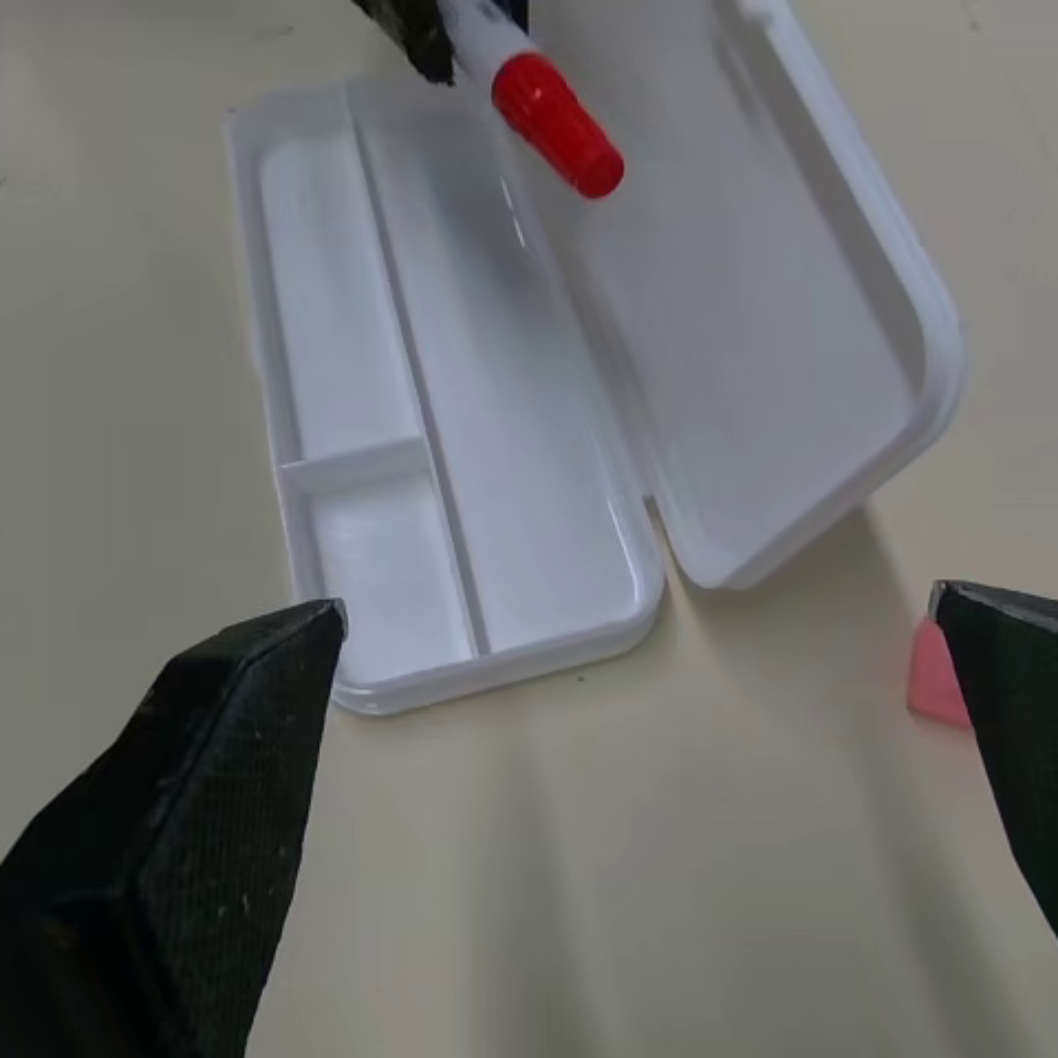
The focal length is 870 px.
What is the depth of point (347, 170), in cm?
26.3
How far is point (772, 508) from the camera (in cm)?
17.6
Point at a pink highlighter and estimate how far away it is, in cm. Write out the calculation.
Location: (499, 60)
Opposite edges: (504, 118), (554, 68)
Size in pixels = sqrt((554 - 504)^2 + (118 - 68)^2) = 71 px
Actual size: about 1.3 cm
Distance = focal length * actual size / size in pixels = 870 * 1.3 / 71 = 15.9 cm
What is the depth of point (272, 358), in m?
0.23
